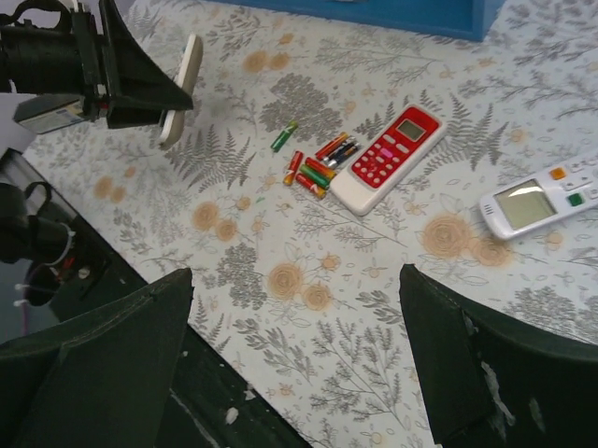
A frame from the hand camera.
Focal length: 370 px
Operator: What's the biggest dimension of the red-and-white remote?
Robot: 129 millimetres
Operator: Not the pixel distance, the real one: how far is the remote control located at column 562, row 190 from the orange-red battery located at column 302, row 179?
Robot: 249 millimetres
